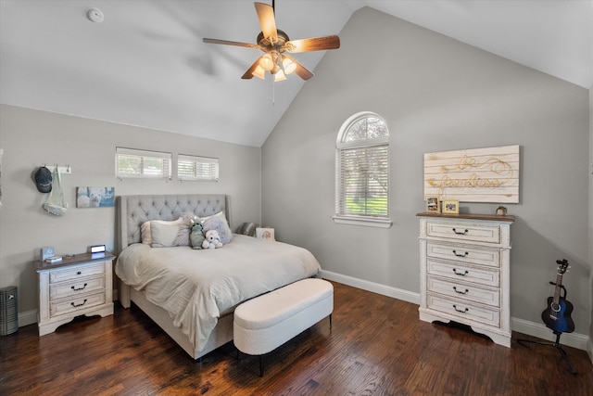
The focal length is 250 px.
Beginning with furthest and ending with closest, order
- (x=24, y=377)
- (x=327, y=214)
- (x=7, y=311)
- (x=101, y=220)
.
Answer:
(x=327, y=214) > (x=101, y=220) > (x=7, y=311) > (x=24, y=377)

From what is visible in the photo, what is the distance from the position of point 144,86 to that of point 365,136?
9.83 feet

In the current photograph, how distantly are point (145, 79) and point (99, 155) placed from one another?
3.64 ft

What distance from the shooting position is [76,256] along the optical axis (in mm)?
2916

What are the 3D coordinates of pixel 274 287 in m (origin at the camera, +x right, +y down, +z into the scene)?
(-0.21, 0.87, 2.50)

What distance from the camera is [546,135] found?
7.98ft

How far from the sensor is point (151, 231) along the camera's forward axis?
3150mm

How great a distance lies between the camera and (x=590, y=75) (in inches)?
81.5

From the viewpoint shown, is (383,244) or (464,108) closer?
(464,108)

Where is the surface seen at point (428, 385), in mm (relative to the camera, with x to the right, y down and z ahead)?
(979, 1387, 1885)

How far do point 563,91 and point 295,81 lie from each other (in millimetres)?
3192

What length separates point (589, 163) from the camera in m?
2.24

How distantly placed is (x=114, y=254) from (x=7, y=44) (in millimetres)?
2356

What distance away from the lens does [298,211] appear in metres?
4.45

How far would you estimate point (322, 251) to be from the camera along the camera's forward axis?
415 cm

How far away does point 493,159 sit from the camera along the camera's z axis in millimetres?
2656

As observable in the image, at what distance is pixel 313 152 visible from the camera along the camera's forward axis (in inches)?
165

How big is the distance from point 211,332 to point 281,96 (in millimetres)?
3567

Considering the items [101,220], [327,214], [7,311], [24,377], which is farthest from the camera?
[327,214]

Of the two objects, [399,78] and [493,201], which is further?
[399,78]

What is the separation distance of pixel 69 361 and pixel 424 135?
166 inches

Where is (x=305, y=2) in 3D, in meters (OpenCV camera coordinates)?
(0.11, -2.38, 3.10)

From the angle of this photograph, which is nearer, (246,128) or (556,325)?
(556,325)
